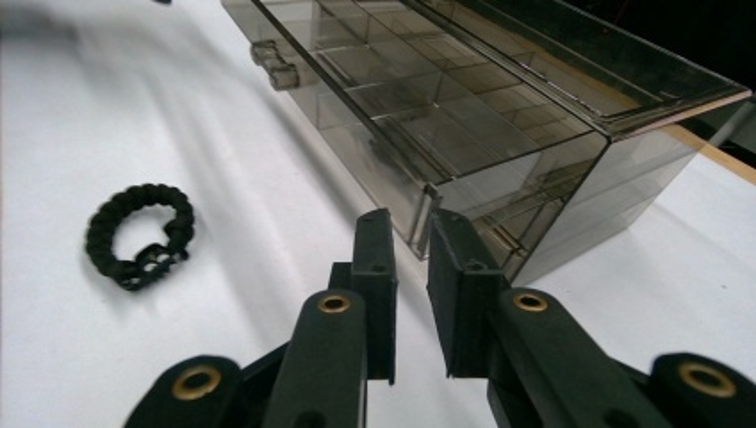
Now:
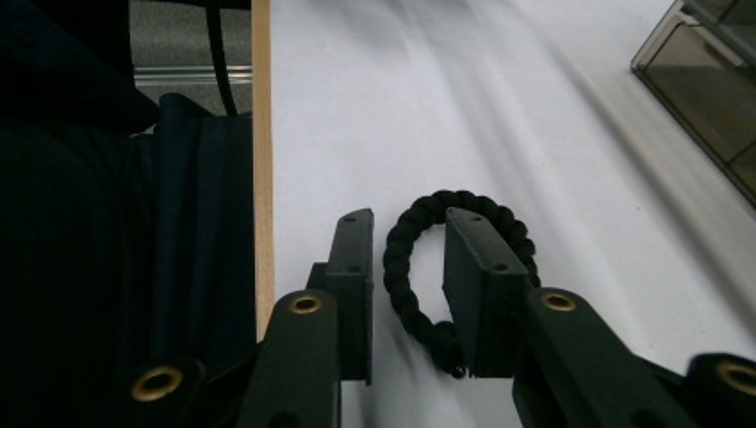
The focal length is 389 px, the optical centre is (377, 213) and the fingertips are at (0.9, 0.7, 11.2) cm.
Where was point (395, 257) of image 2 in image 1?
[95, 234]
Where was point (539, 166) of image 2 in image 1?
[229, 161]
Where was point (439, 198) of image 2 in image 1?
[132, 193]
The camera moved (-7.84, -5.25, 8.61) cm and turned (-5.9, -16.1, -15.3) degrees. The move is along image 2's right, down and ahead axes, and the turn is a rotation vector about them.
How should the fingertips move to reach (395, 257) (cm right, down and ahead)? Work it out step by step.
Match in image 1: (95, 234)
Lens distortion: small
Corrected for the turn = (95, 234) rotated by (5.9, 16.1, 15.3) degrees = (243, 142)
Shift in x = 243 - 395 = -152 px
Pixels from centre = 243 - 377 = -134 px
Depth = (focal length × move right - pixels from centre × move ahead) / shift = (389 × (-7.84) - (-134) × 8.61) / (-152) = (-3049.76 - (-1153.74)) / (-152) = -1896.02 / (-152) = 12.5 cm
Right of the camera = (x - centre x) × depth / focal length = (395 - 377) × 12.5 / 389 = 0.6 cm
Down from the camera = (y - centre y) × depth / focal length = (257 - 213) × 12.5 / 389 = 1.4 cm
From the fingertips = (right, down, depth) - fingertips = (0.6, 1.4, 12.5) - (0.9, 0.7, 11.2) = (-0.3, 0.7, 1.3) cm
Between the fingers? maybe
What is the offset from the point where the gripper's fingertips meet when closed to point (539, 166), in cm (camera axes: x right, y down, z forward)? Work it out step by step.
Match in image 1: (229, 161)
Lens distortion: small
Corrected for the turn = (229, 161) rotated by (5.9, 16.1, 15.3) degrees = (365, 102)
Shift in x = 365 - 539 = -174 px
Pixels from centre = 365 - 377 = -12 px
Depth = (focal length × move right - pixels from centre × move ahead) / shift = (389 × (-7.84) - (-12) × 8.61) / (-174) = (-3049.76 - (-103.32)) / (-174) = -2946.44 / (-174) = 16.9 cm
Right of the camera = (x - centre x) × depth / focal length = (539 - 377) × 16.9 / 389 = 7.0 cm
Down from the camera = (y - centre y) × depth / focal length = (166 - 213) × 16.9 / 389 = -2.0 cm
From the fingertips = (right, down, depth) - fingertips = (7.0, -2.0, 16.9) - (0.9, 0.7, 11.2) = (6.1, -2.7, 5.7) cm
Between the fingers? no
